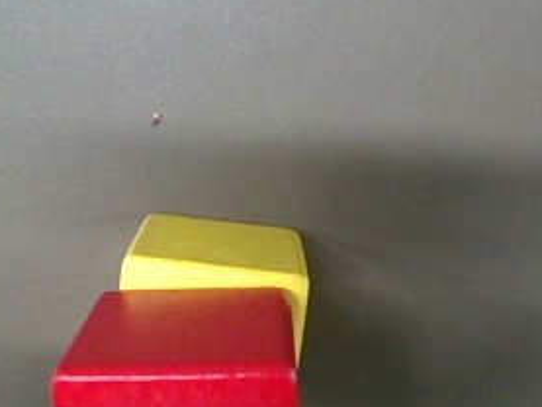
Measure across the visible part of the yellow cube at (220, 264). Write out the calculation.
True size ≈ 5.3 cm
Endpoints: (138, 231), (308, 301)
Apparent size = √((308 − 138)² + (301 − 231)²) = 184 px
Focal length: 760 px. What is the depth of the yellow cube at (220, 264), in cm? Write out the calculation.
Distance from the camera = focal length × true size ÷ apparent size = 760 × 5.3 ÷ 184 = 21.9 cm
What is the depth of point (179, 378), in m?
0.149
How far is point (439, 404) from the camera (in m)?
0.254
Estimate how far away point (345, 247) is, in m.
0.244
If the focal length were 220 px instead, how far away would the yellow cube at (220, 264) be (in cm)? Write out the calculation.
Distance from the camera = focal length × true size ÷ apparent size = 220 × 5.3 ÷ 184 = 6.3 cm
